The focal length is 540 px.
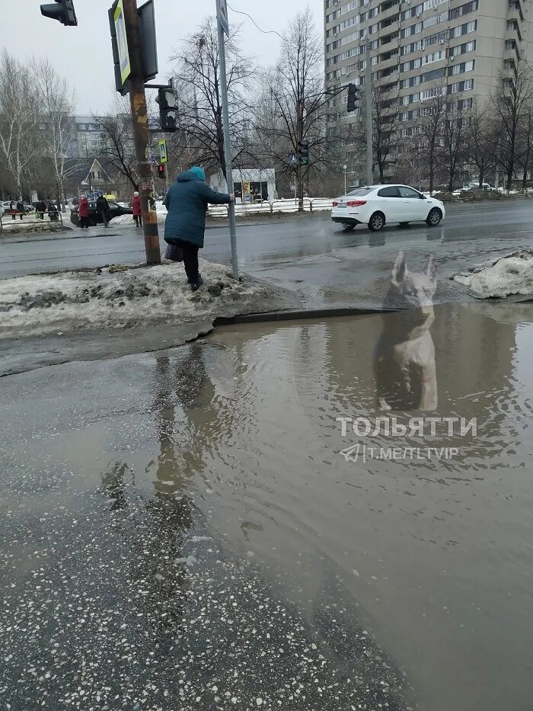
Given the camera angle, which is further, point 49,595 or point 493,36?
point 493,36

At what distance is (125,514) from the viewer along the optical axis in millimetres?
2951

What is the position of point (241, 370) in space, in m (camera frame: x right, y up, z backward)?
(-0.24, -0.15, -5.30)

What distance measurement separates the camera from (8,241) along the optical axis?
76.4 ft

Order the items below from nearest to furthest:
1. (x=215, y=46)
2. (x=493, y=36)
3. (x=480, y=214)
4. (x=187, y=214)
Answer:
(x=187, y=214) < (x=480, y=214) < (x=215, y=46) < (x=493, y=36)

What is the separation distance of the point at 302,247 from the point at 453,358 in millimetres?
9770

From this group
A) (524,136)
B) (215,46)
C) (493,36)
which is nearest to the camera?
(215,46)

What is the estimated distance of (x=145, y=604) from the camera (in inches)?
90.4

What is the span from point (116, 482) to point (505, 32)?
94979 millimetres

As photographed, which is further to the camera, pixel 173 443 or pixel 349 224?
pixel 349 224

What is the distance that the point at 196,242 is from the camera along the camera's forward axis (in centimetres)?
725

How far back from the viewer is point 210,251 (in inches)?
569

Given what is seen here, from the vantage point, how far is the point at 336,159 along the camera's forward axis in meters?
45.8

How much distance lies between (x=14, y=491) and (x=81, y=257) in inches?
490

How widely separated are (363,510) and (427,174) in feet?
188

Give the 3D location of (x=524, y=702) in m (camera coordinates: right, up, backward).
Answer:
(0.90, -1.20, -1.87)

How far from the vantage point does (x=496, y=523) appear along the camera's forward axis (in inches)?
110

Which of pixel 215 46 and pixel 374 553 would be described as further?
pixel 215 46

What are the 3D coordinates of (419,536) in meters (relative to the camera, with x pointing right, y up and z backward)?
(0.77, -0.91, -2.71)

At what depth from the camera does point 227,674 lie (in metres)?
1.96

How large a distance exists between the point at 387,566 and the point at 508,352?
3804 mm

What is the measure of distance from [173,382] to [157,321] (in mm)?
2126

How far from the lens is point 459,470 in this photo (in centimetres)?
332
